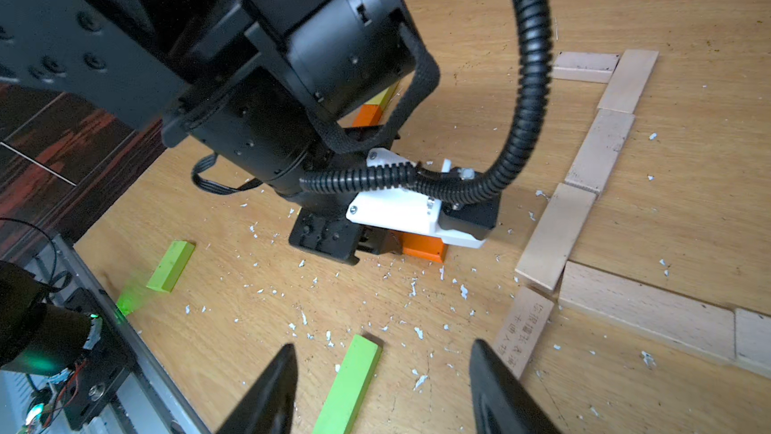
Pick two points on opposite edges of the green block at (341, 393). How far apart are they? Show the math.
True span ~ 2.6 cm
Edge pixels: (330, 389), (361, 402)
Span in pixels = sqrt((361 - 330)**2 + (402 - 389)**2) = 34 px
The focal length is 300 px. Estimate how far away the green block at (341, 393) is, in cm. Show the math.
Depth = focal length * true span / span in pixels = 300 * 2.6 / 34 = 22.9 cm
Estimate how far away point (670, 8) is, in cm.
35.7
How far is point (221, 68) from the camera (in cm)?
12.5
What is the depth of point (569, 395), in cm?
19.9
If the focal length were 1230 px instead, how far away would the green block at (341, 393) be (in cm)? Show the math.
Depth = focal length * true span / span in pixels = 1230 * 2.6 / 34 = 94.1 cm
